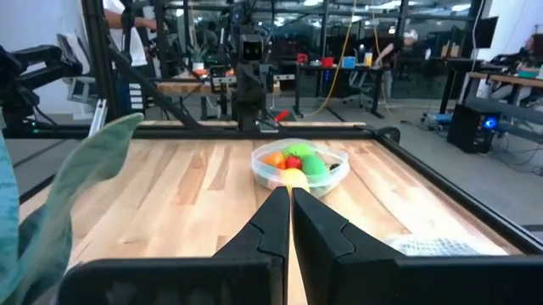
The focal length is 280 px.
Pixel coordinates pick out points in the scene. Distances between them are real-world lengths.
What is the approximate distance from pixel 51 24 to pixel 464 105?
488.9cm

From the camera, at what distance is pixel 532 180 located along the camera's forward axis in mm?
2397

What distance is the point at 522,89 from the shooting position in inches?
120.43

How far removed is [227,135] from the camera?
748mm

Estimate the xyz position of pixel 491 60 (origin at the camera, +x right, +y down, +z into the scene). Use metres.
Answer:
(2.734, -1.130, 3.378)

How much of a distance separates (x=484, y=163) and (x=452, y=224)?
2999 millimetres

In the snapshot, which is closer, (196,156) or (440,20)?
(196,156)

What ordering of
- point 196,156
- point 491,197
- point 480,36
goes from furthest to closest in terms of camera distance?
point 480,36, point 491,197, point 196,156

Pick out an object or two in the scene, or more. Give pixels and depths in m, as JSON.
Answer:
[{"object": "produce", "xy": [297, 163], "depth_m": 0.502}]

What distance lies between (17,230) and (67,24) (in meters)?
4.101

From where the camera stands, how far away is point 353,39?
14.001ft

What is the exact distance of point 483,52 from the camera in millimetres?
3421

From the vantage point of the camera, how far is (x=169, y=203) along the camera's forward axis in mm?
448

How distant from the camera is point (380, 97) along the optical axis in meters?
4.763

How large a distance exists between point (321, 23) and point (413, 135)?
7.236ft

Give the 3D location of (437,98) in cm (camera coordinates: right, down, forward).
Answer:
(289.6, -92.3, 476.4)

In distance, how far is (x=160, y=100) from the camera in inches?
27.87

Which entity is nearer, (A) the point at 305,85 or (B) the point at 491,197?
(B) the point at 491,197
